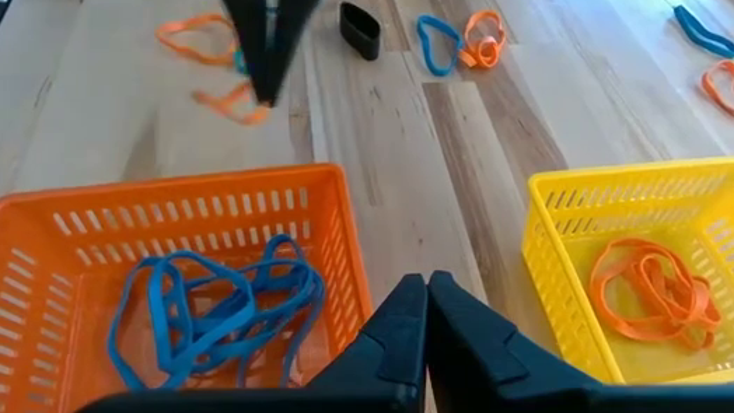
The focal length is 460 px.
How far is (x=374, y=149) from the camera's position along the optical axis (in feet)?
1.01

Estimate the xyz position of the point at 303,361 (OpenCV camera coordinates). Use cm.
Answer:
(-3.1, 7.5, 22.0)

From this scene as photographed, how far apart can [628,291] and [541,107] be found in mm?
158

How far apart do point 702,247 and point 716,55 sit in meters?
0.24

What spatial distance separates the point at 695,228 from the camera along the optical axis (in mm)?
280

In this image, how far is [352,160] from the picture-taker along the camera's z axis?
30.1 centimetres

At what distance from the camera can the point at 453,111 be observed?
33.7 cm

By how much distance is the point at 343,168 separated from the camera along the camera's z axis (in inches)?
11.69

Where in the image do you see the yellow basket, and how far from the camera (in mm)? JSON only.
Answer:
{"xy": [659, 276], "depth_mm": 253}

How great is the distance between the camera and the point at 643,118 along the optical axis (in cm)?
34.9

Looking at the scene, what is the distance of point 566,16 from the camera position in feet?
1.40

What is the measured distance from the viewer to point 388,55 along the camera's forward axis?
370mm

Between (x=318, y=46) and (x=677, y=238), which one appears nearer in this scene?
(x=677, y=238)

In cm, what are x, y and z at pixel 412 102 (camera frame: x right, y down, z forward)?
(3.4, -7.7, 33.8)

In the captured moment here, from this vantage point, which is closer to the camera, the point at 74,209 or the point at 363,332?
the point at 363,332

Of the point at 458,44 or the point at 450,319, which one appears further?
the point at 458,44

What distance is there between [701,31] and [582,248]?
31.1 cm

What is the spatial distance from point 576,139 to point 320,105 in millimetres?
190
